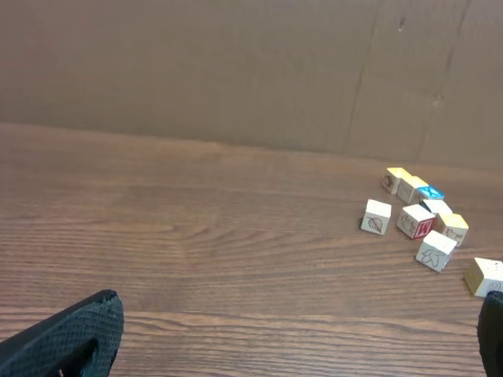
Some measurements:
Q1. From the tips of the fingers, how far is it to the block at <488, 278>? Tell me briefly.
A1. Roughly 31.8 centimetres.

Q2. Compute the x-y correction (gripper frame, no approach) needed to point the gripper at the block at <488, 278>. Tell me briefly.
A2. Move 19.5 centimetres to the right and 15.8 centimetres down.

